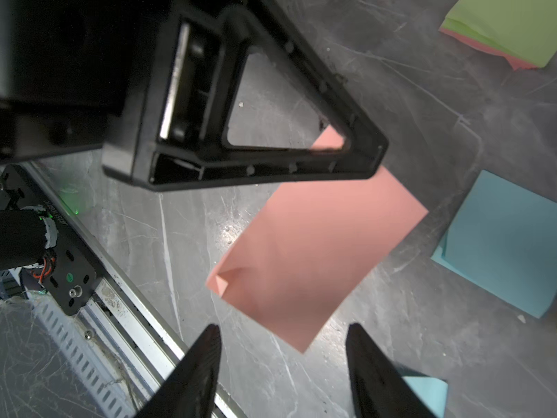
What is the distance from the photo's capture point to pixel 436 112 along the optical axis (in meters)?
0.19

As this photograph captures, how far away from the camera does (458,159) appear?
187mm

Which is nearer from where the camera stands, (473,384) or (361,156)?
(361,156)

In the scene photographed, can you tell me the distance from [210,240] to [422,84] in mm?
233

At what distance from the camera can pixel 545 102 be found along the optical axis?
172mm

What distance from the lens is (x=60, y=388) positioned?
0.980ft

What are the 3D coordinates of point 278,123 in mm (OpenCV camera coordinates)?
(0, -77, 224)

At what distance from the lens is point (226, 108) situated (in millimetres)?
79

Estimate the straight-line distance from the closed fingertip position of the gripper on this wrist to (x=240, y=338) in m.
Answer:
0.16

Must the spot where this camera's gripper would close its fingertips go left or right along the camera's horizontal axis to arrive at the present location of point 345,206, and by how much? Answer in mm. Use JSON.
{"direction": "right", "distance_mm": 26}

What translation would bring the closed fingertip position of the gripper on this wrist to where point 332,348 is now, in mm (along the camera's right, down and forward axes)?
(49, 69, 119)

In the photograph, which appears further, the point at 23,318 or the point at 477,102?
the point at 23,318

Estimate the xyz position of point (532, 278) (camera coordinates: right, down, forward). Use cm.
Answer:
(18.9, 4.8, 17.7)

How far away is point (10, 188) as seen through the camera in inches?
12.23

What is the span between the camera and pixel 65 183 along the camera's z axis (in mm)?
296

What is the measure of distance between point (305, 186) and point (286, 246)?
0.03 m

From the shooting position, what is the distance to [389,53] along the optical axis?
0.651 ft

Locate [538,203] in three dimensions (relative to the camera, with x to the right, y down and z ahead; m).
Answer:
(0.193, -0.003, 0.175)

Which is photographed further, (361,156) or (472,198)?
(472,198)

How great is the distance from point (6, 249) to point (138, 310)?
0.15 meters

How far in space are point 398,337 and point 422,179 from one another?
12.6 cm

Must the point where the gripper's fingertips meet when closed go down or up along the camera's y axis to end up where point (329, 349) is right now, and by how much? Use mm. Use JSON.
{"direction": "down", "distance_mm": 70}

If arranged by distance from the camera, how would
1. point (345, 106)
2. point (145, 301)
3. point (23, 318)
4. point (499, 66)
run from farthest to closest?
1. point (23, 318)
2. point (145, 301)
3. point (499, 66)
4. point (345, 106)

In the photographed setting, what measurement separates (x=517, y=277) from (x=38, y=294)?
0.50 meters

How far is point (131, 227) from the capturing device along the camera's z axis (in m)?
0.27

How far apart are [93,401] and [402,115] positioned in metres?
0.45

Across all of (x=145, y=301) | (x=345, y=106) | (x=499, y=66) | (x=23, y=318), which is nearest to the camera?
(x=345, y=106)
